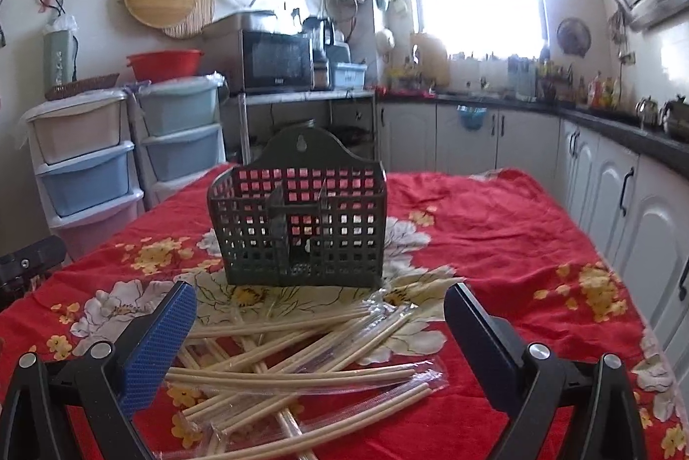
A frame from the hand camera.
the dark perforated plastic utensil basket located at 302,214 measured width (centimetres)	17
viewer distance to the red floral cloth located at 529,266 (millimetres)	287
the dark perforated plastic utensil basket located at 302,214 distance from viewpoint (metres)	0.28
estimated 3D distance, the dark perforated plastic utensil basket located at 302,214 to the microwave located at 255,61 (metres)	1.02
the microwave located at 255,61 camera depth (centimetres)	110
